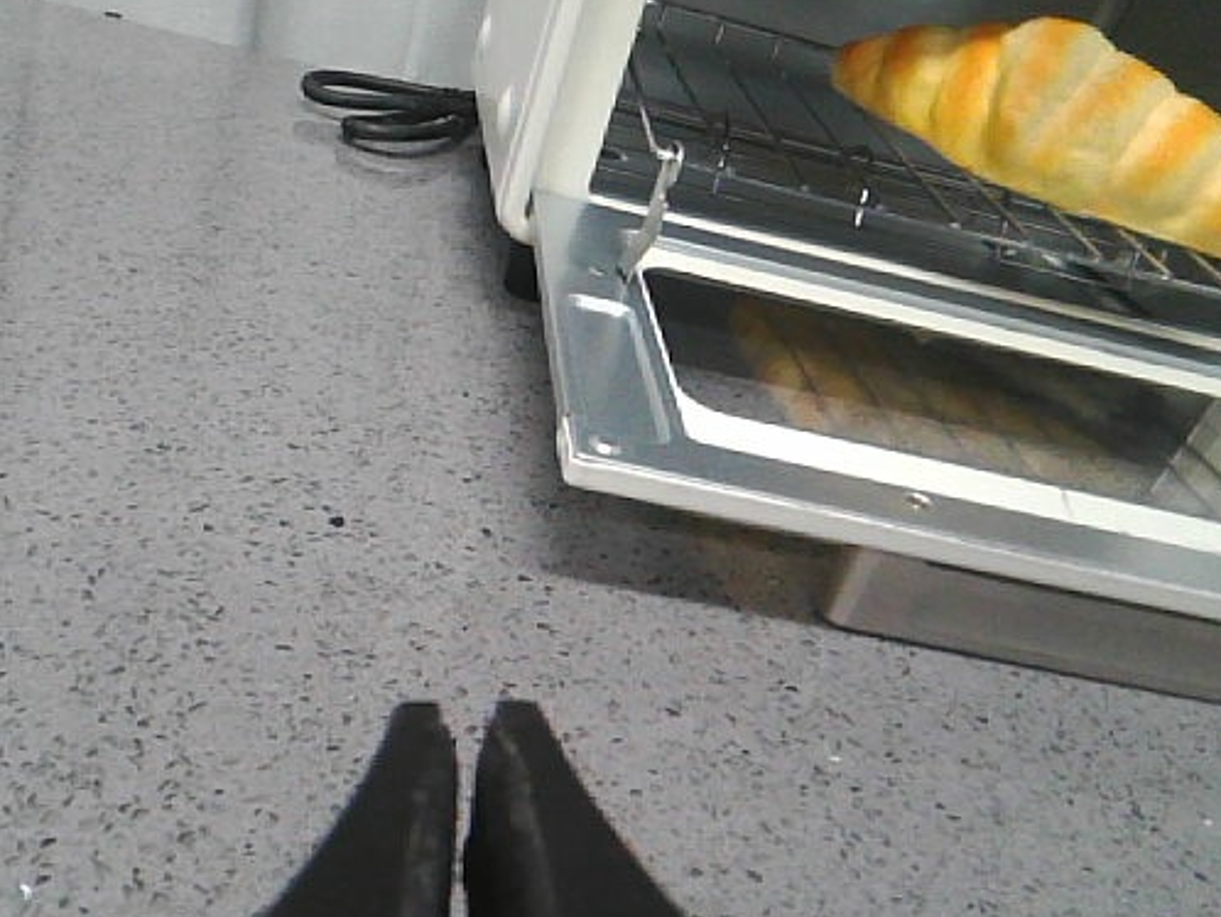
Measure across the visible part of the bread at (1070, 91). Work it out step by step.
Real span ≈ 5.5 cm
Opposite edges: (1032, 194), (1094, 31)
Span in the image = √((1094 - 1032)² + (194 - 31)²) = 174 px
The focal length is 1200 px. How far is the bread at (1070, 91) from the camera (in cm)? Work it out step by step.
Distance = focal length × real span / span in the image = 1200 × 5.5 / 174 = 37.9 cm
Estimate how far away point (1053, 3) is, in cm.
56.8
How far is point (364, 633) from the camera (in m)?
0.245
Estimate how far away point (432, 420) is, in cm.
32.9
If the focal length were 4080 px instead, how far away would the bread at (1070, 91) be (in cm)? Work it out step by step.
Distance = focal length × real span / span in the image = 4080 × 5.5 / 174 = 129.0 cm
